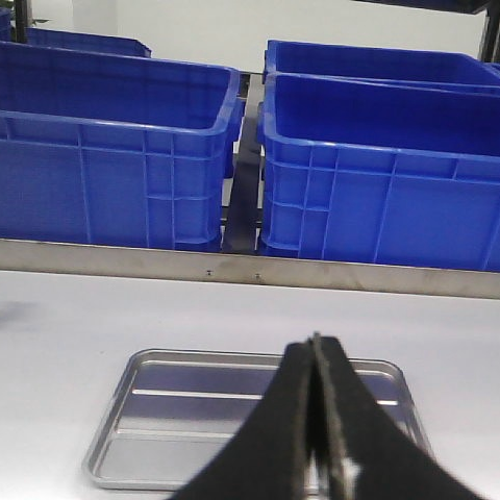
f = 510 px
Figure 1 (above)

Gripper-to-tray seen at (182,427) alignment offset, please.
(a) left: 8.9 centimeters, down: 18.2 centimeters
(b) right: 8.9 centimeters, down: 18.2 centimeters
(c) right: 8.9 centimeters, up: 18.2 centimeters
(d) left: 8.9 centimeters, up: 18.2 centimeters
a
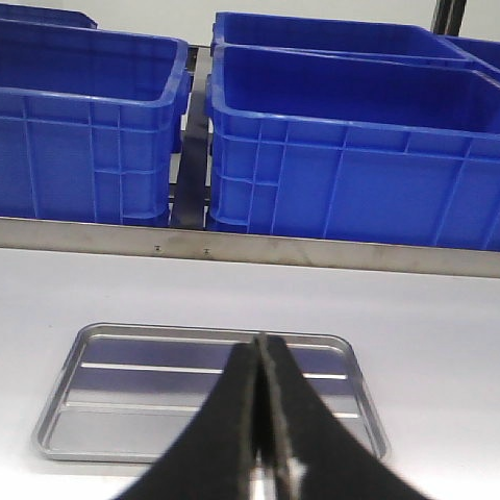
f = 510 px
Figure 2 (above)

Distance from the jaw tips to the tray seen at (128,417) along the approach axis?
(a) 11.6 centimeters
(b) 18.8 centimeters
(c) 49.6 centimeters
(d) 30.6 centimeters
b
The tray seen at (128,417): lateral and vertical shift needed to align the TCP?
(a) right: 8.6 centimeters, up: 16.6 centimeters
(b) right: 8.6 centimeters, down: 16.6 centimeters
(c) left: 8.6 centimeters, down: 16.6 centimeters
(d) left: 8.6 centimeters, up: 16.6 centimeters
c
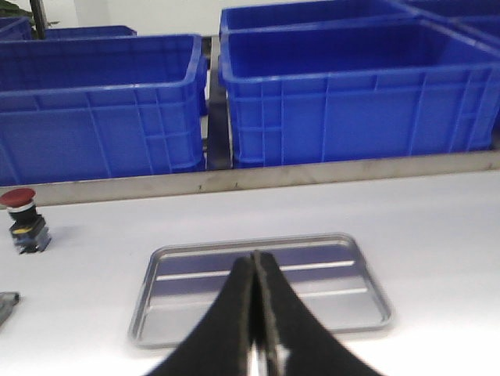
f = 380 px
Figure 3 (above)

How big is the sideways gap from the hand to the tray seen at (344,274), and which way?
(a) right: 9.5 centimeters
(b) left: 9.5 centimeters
a
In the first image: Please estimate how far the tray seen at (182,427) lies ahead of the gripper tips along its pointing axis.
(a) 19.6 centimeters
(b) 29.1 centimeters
a
